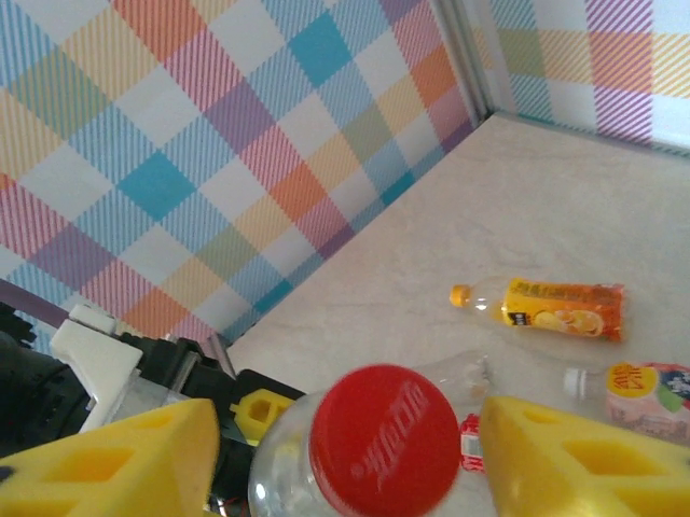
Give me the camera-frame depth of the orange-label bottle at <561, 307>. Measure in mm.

478

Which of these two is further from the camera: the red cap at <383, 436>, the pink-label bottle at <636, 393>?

pink-label bottle

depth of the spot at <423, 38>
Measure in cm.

77.4

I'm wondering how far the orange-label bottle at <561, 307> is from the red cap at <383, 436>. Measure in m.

0.462

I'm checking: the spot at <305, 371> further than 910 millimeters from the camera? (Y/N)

N.

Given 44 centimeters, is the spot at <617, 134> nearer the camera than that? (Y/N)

N.

